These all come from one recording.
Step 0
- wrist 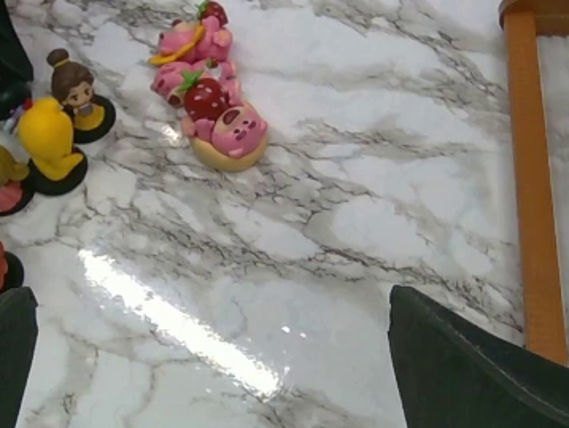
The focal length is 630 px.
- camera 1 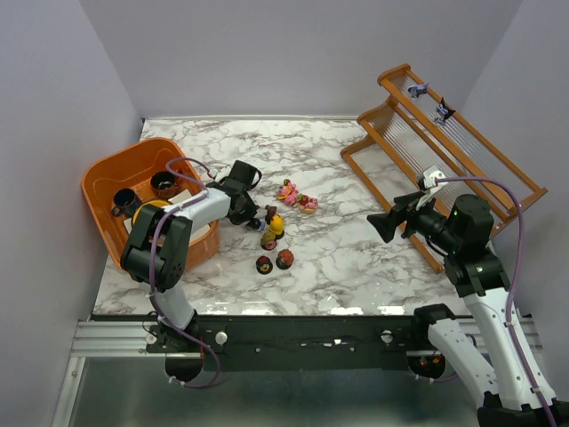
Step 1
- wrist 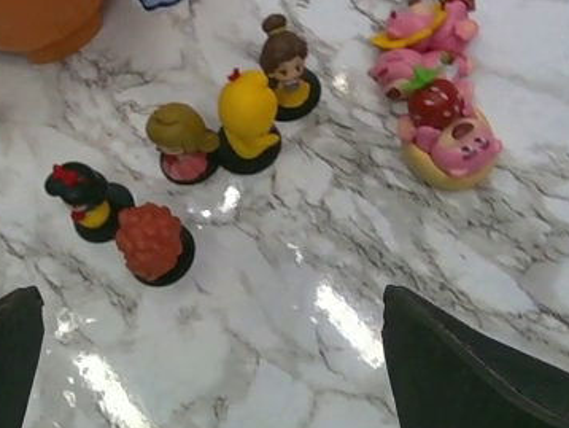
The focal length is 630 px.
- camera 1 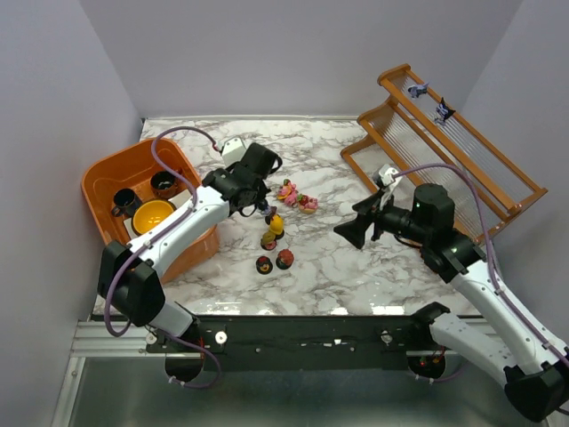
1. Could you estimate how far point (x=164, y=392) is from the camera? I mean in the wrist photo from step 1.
About 37.8 cm
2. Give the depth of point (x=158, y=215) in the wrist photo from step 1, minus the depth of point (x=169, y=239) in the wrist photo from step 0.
-6.4 cm
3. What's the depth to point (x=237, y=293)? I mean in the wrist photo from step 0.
About 41.3 cm
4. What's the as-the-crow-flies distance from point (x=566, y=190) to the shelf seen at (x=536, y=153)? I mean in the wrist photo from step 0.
About 3.7 cm
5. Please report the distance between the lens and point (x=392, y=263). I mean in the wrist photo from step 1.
About 38.9 cm
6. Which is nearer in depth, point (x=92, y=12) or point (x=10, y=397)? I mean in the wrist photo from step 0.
Point (x=10, y=397)
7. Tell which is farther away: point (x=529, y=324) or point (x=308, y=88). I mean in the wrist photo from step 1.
Point (x=308, y=88)
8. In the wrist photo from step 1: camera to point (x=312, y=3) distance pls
About 47.7 cm
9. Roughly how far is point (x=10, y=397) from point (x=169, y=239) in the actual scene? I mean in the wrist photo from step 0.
About 30.8 cm
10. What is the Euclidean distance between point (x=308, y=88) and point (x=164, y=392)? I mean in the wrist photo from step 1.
About 22.5 cm
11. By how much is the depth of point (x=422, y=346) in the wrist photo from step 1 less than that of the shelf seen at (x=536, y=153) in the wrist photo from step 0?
29.9 cm
